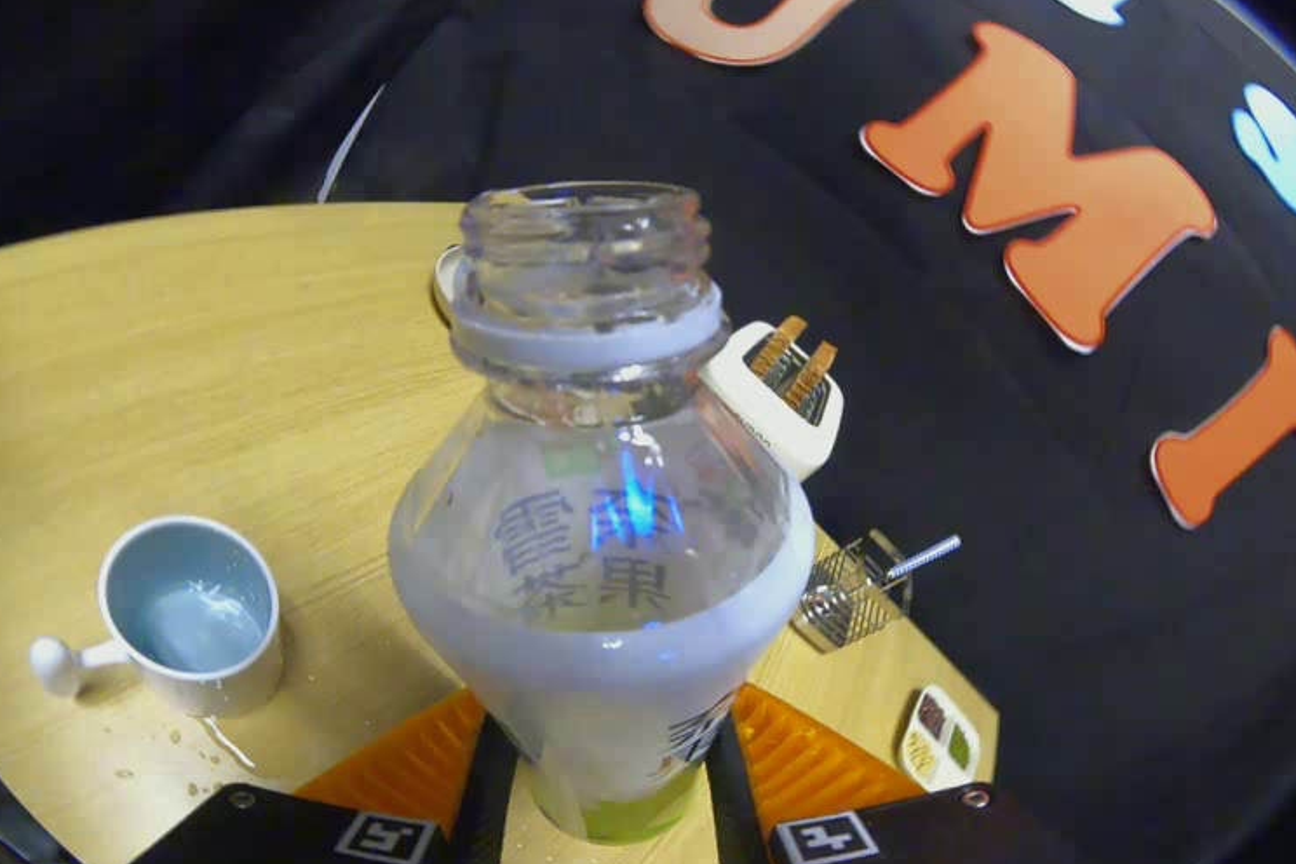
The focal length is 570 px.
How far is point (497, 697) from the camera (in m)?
0.08
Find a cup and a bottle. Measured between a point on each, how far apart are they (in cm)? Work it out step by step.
Cup: at (187, 586), depth ~ 20.8 cm
Bottle: at (605, 537), depth ~ 6.8 cm
Gap across the image ~ 21.2 cm
Depth gap = 20.8 - 6.8 = 14.0 cm
Straight-line distance = sqrt(gap across the image**2 + depth gap**2) = sqrt(21.2**2 + 14.0**2) = 25.4 cm
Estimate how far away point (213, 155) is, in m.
0.59
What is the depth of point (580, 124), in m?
0.66
